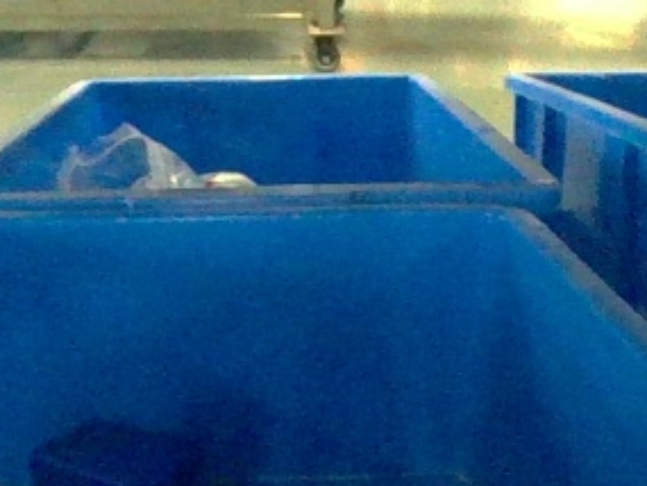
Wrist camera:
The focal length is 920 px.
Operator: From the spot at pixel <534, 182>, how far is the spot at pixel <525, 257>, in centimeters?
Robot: I'd say 9.4 centimeters.
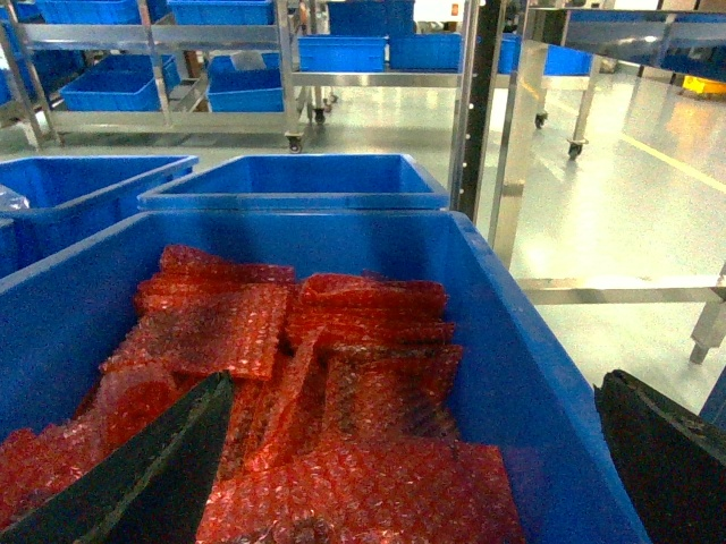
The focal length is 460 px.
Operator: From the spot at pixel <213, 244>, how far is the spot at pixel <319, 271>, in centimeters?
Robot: I'd say 11.8 centimeters.
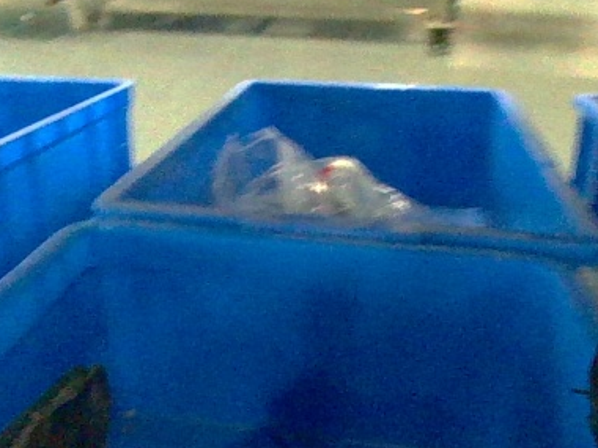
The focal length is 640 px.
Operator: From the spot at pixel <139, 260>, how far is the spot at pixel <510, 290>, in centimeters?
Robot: I'd say 24.1 centimeters.
